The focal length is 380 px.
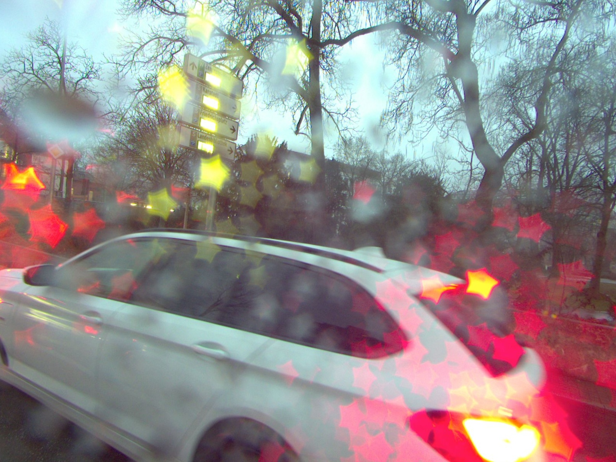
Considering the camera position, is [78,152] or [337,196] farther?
[337,196]

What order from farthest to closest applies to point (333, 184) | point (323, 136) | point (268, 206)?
1. point (333, 184)
2. point (268, 206)
3. point (323, 136)

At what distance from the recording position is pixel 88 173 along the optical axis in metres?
14.7

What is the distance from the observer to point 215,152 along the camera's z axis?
33.3 feet

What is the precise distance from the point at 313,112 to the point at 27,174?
1550 centimetres

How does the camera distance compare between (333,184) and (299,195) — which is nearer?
(299,195)

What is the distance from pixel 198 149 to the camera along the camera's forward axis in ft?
31.8

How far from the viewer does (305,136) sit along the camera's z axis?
1.95m

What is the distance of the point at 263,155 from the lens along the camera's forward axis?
3166cm

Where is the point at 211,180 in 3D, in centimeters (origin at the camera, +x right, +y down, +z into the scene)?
(-809, -404, 3190)

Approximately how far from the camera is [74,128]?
46.4ft

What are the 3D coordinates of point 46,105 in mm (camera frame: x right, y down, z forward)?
(-9301, -4296, 13641)

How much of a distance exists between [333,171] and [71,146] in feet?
90.4

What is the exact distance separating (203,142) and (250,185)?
23299 millimetres

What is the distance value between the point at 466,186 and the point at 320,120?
978 centimetres

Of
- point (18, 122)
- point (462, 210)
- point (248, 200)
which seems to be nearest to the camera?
point (462, 210)

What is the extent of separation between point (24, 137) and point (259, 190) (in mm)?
19397

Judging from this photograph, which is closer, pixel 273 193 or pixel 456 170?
pixel 456 170

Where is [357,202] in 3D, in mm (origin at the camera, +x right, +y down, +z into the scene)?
(5375, -2974, 41122)

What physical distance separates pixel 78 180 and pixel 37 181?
1.27 meters

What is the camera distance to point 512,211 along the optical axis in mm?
7599

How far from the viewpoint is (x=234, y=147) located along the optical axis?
10587 mm

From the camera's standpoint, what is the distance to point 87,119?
17.6 meters
